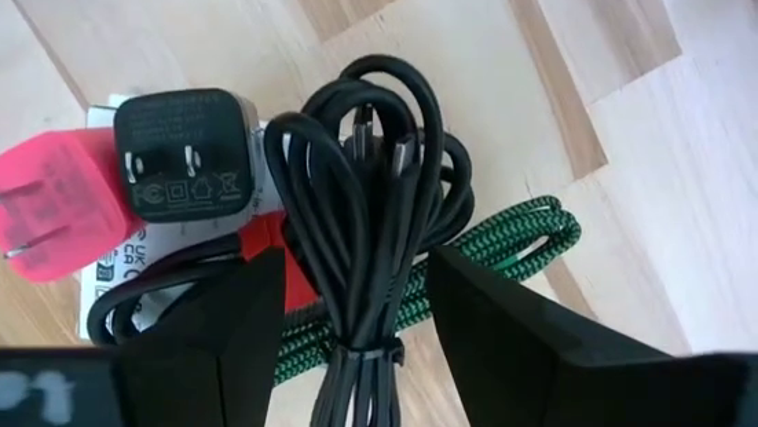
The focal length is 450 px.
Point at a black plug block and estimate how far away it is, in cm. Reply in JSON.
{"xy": [182, 130], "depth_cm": 10.7}
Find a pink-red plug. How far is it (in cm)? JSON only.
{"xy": [47, 192], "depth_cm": 10.8}
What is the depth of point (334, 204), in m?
0.110
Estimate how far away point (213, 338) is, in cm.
6.3
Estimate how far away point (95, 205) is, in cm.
10.9
